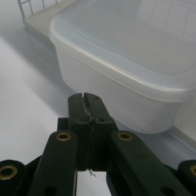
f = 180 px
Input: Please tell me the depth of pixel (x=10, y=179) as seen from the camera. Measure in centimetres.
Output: 5.0 cm.
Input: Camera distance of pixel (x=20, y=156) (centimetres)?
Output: 15.3 cm.
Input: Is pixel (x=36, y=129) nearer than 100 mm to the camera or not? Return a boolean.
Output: False
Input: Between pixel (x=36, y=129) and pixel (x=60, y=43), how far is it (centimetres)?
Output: 8.8 cm.
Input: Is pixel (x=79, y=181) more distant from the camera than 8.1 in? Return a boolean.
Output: False
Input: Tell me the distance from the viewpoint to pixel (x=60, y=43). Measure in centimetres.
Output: 13.7 cm.
